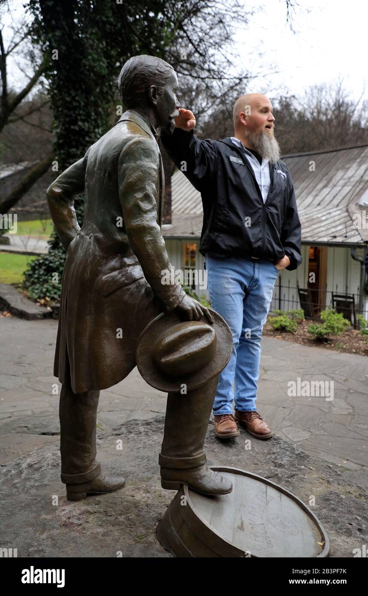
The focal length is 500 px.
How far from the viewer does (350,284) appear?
41.0ft

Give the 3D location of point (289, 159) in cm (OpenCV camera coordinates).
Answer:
(373, -487, 1744)

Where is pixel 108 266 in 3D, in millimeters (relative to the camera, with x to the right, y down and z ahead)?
(-338, -140, 2209)

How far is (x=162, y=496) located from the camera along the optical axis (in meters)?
2.65

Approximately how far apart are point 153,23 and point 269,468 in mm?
8929

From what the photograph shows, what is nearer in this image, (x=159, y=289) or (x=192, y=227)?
(x=159, y=289)

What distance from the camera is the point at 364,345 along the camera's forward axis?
22.9 ft

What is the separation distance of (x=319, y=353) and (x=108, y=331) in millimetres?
4794

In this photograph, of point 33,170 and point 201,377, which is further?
point 33,170

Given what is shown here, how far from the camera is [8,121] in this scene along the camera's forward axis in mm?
15148

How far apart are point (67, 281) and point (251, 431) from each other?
1817mm

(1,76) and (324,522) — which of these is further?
(1,76)

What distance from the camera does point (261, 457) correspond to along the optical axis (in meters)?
3.13

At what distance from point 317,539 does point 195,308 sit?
1.16m

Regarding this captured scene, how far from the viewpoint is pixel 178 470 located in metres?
2.25

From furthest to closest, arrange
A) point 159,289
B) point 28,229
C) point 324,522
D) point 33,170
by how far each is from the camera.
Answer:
1. point 28,229
2. point 33,170
3. point 324,522
4. point 159,289

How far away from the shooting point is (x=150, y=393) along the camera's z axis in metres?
4.76

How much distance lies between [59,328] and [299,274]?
11.8 meters

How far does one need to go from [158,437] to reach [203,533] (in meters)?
1.45

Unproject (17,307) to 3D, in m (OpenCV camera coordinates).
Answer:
(-2.92, 0.16, 8.70)

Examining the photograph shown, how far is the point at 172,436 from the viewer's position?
226cm

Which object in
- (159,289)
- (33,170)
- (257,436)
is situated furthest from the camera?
(33,170)

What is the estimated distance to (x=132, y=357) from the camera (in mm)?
2230
